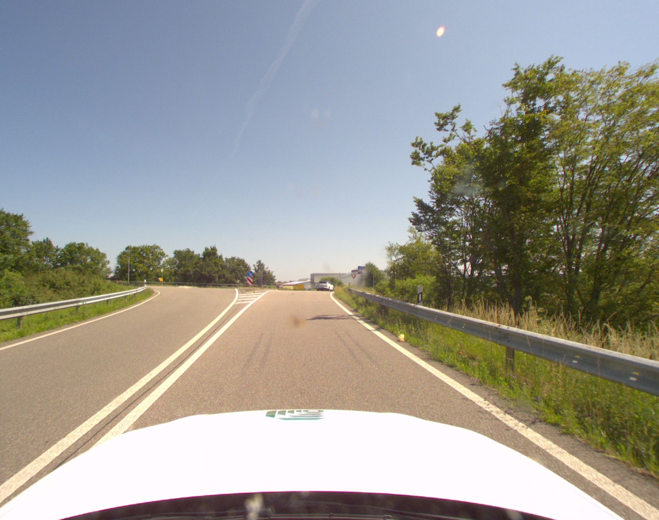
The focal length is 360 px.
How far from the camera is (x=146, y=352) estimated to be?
6885 millimetres

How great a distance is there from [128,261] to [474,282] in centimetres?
6765

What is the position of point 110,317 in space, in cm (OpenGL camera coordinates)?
(-860, -224, -1302)

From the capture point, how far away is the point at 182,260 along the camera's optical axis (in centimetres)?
7122

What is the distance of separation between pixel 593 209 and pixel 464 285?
677 cm

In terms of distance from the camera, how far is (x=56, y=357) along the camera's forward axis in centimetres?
633

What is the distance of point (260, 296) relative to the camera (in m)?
25.9

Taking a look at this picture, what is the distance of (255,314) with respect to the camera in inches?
546

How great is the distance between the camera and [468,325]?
6.85 m

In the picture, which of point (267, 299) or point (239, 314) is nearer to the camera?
point (239, 314)

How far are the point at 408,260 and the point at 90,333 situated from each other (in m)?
25.0

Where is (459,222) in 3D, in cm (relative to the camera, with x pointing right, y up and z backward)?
(727, 210, -2151)

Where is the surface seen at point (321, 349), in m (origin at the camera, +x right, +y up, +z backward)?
(-0.20, -1.81, -7.26)

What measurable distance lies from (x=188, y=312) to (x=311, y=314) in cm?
547

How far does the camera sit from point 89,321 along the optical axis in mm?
11838

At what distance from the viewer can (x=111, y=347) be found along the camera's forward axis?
7.42 meters

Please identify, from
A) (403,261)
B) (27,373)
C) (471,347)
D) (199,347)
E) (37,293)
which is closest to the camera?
(27,373)

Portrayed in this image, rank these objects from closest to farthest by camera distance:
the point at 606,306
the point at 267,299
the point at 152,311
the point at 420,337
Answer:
the point at 420,337, the point at 606,306, the point at 152,311, the point at 267,299

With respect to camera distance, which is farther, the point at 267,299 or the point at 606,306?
the point at 267,299

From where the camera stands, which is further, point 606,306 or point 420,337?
point 606,306

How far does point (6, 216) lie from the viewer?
4240 cm

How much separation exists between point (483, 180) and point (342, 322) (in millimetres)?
6435

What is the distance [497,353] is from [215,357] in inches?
192
